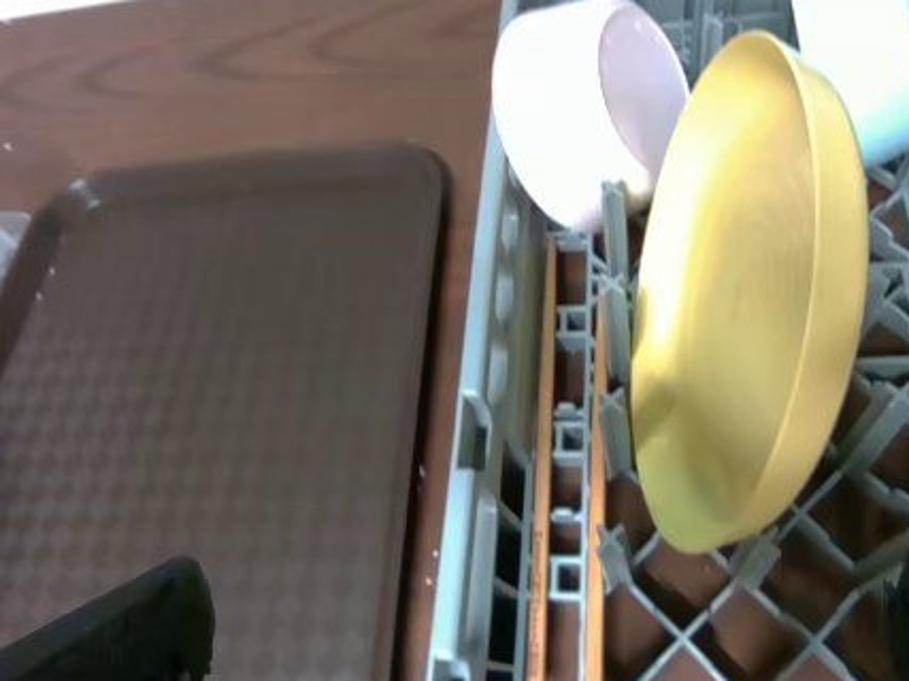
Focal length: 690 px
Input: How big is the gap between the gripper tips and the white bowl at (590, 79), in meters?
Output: I'd put it at 0.269 meters.
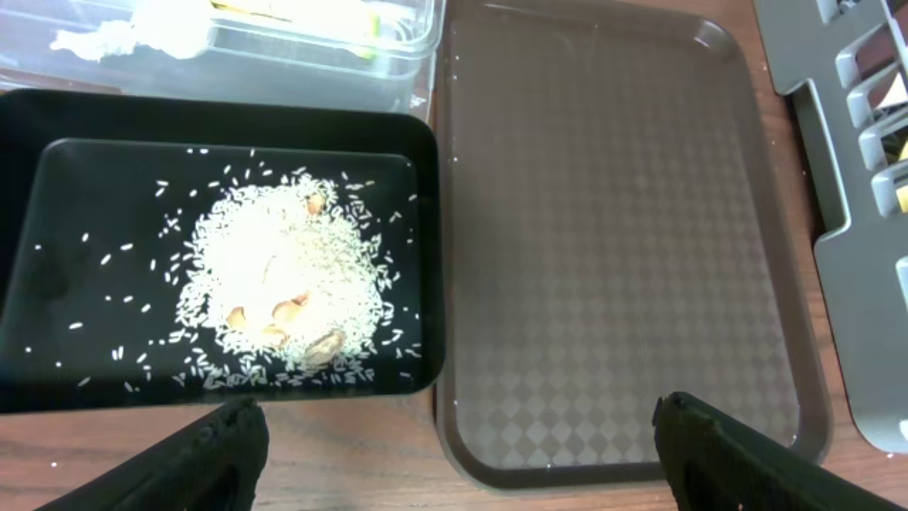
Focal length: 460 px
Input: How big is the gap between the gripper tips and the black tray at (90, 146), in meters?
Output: I'd put it at 0.343 meters.
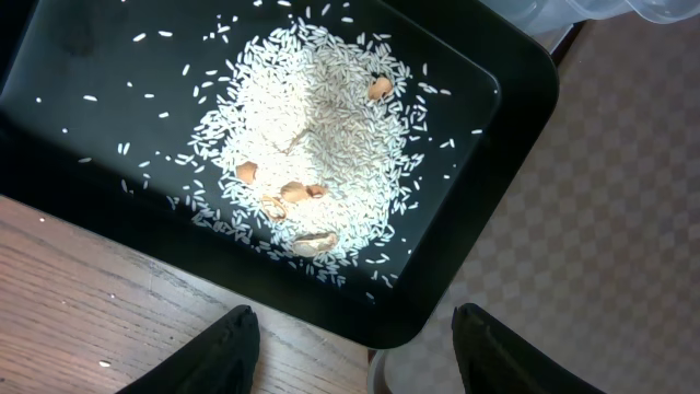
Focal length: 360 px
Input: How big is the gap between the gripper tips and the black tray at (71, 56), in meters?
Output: I'd put it at 0.205 meters.
